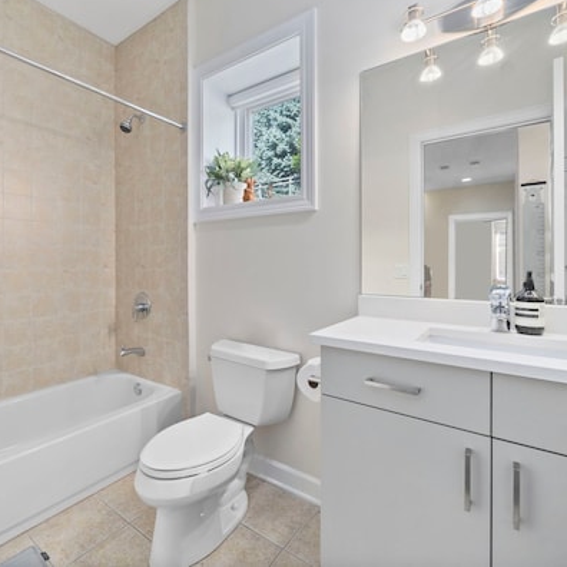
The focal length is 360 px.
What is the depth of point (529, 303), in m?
1.116
